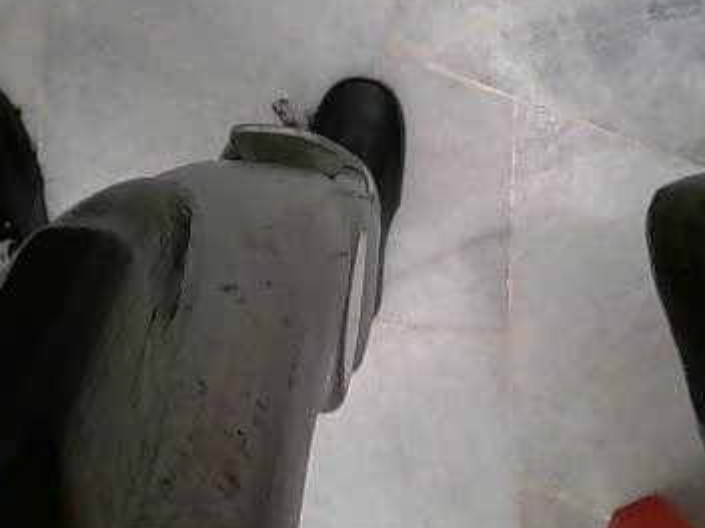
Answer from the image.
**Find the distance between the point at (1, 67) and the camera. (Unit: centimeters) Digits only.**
60.2

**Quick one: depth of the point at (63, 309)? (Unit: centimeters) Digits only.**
6.6

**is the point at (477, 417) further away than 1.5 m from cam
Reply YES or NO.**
NO

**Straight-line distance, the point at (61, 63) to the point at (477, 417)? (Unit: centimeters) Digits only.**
41.9

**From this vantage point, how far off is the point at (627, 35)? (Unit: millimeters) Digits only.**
590

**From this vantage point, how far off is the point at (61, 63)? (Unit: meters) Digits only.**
0.600

